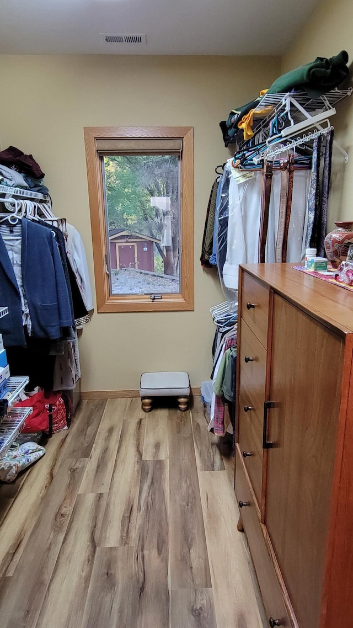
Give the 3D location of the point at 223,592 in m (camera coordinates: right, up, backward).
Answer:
(0.19, -1.11, -1.40)

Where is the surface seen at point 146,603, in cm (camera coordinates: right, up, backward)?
(-11, -112, -136)

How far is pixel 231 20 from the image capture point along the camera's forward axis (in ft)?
6.65

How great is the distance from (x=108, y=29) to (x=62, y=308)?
1.71m

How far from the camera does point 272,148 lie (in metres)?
1.86

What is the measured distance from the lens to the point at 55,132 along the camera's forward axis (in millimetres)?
2531

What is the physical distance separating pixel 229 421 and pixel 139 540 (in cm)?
78

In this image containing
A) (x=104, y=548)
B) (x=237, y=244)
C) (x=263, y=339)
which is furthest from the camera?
(x=237, y=244)

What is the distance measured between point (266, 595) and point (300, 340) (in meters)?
0.94

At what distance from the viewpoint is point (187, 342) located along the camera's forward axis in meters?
2.92

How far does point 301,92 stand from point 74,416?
2.52 meters

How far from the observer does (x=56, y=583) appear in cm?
144

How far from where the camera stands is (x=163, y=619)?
4.29ft

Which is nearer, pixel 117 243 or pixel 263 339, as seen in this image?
pixel 263 339

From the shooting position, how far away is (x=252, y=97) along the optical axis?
253 centimetres

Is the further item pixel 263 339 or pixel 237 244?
pixel 237 244

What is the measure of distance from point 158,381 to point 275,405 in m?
1.80

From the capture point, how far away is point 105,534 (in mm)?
1675

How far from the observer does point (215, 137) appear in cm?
257

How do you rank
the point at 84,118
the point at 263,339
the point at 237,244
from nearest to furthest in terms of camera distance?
the point at 263,339, the point at 237,244, the point at 84,118

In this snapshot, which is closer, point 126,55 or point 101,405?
point 126,55

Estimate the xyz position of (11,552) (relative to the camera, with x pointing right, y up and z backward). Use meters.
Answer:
(-0.74, -1.07, -1.57)

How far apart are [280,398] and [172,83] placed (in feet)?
7.87
